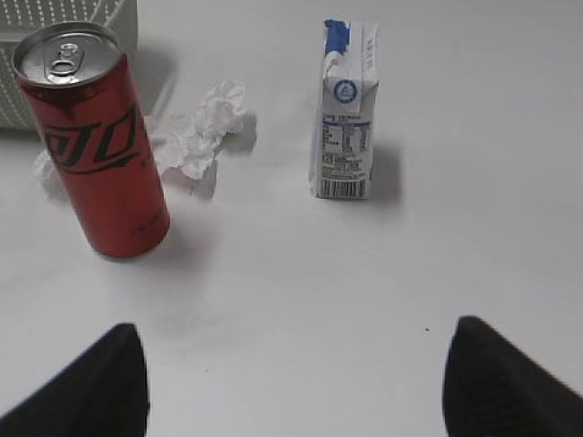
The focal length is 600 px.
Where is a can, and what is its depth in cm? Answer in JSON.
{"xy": [73, 75], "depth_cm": 29.3}
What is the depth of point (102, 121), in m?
0.310
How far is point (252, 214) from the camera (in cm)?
42.0
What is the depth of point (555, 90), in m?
0.513
